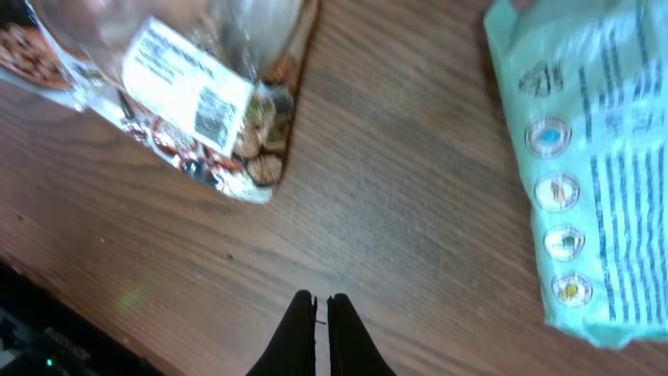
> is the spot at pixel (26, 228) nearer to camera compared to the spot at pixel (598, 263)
no
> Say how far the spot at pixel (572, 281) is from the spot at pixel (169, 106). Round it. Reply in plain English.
A straight line from the spot at pixel (572, 281) to the spot at pixel (169, 106) would be 7 inches long.
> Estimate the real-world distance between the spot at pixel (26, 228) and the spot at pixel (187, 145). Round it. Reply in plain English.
Taking depth into account, the spot at pixel (26, 228) and the spot at pixel (187, 145) are 9 inches apart.
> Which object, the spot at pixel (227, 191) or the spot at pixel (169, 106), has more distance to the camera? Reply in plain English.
Of the spot at pixel (227, 191) and the spot at pixel (169, 106), the camera is farther from the spot at pixel (227, 191).
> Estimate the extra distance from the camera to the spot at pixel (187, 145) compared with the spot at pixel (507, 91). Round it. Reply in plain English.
Compared with the spot at pixel (507, 91), the spot at pixel (187, 145) is farther from the lens by 2 inches.
